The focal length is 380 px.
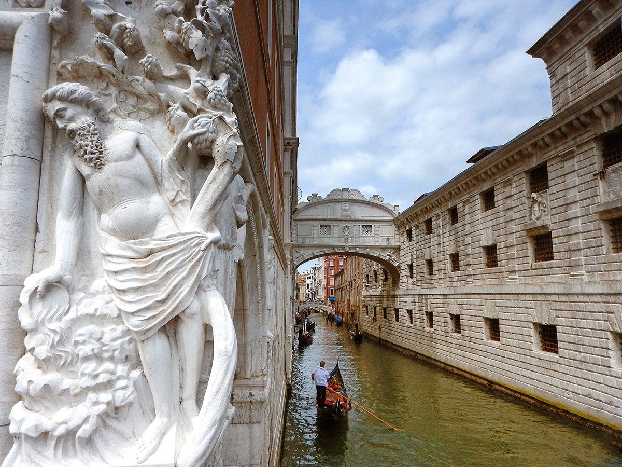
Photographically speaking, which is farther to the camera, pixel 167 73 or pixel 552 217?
pixel 552 217

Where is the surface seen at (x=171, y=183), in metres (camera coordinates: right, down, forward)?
(-0.84, -0.30, 2.27)

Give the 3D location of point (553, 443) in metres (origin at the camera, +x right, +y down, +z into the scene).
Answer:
(5.64, 4.88, 8.80)

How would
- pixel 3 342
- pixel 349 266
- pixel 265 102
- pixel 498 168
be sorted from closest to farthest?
pixel 3 342 → pixel 265 102 → pixel 498 168 → pixel 349 266

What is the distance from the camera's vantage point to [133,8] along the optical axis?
238 cm

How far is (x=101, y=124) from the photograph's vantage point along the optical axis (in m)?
2.27

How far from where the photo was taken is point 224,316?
2139mm

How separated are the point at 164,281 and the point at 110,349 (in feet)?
1.47

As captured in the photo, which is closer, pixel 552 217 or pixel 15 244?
pixel 15 244

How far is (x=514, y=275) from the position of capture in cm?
1284

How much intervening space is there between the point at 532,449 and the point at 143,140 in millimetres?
10267

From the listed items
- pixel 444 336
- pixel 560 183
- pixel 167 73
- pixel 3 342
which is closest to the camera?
pixel 3 342

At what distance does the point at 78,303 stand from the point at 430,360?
18.8m

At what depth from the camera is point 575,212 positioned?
10.4 m

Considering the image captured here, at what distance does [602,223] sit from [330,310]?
47.6m

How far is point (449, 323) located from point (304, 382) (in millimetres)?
6992

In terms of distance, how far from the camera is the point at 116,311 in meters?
2.06

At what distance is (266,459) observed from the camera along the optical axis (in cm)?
532

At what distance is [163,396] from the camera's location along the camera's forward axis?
6.72 feet

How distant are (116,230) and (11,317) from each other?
706 millimetres

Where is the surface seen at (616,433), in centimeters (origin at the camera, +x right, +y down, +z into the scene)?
(705, 460, 873)

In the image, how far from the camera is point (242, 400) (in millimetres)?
4832
